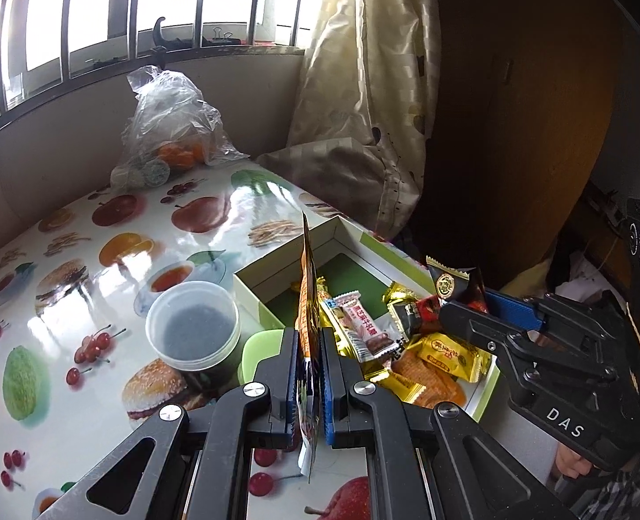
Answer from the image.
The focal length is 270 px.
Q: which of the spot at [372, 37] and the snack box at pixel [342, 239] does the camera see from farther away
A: the spot at [372, 37]
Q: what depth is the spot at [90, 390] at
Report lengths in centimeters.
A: 15.5 centimeters
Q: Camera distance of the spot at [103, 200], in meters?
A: 0.342 meters
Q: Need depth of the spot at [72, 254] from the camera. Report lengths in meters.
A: 0.254 meters
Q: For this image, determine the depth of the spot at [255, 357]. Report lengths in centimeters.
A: 15.5 centimeters
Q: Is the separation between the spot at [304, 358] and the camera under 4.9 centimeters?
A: no
